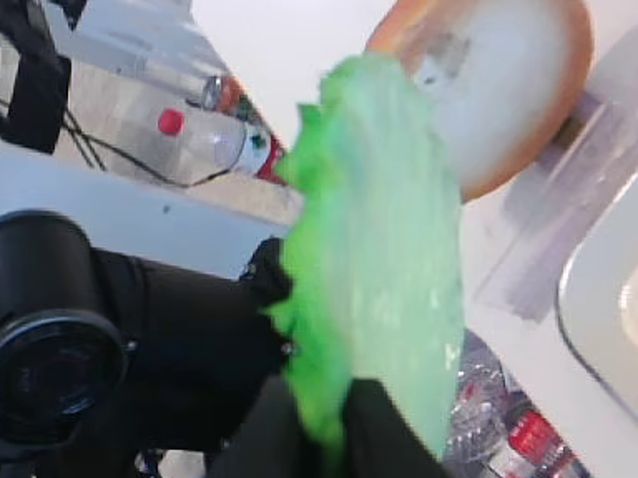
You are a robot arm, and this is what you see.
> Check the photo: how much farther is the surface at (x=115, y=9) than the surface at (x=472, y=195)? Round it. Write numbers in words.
seventy-six centimetres
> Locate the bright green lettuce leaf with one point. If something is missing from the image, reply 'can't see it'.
(x=379, y=241)
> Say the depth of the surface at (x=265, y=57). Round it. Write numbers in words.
fifty-five centimetres
